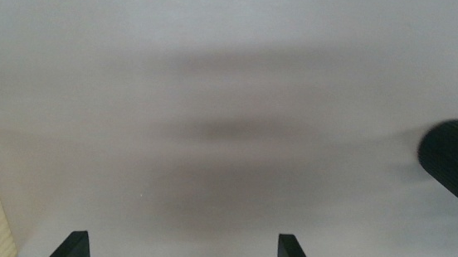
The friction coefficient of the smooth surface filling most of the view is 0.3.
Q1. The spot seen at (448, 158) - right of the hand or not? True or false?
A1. true

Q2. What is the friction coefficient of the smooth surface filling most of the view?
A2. 0.3

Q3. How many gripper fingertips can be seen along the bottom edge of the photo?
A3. Two

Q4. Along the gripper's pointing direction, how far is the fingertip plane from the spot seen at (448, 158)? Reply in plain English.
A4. The remaining forward travel before the fingers are even with the spot seen at (448, 158) is 254 mm.

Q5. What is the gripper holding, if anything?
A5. No object can be seen held in the gripper.

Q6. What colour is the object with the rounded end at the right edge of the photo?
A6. Black

